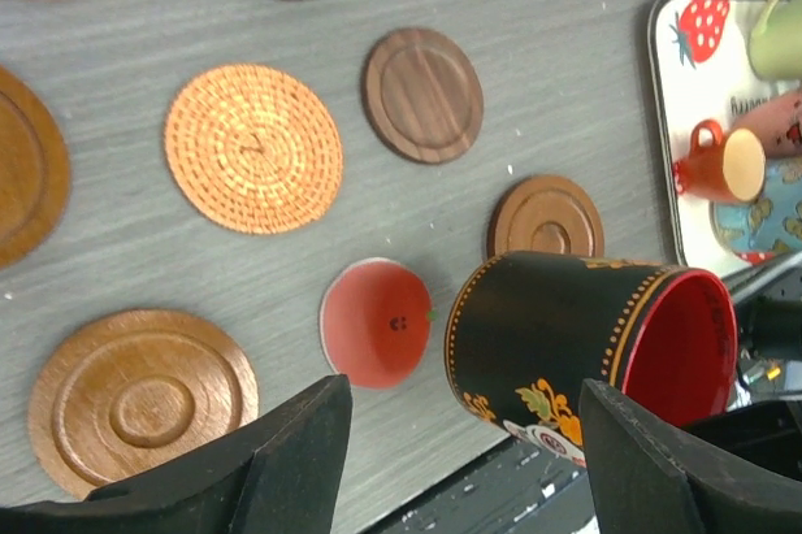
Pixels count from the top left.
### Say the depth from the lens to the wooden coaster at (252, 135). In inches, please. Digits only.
12.7

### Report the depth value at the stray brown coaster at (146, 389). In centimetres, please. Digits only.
30.0

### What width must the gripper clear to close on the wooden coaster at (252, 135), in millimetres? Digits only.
98

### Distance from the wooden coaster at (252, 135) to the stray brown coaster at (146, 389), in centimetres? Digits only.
15.3

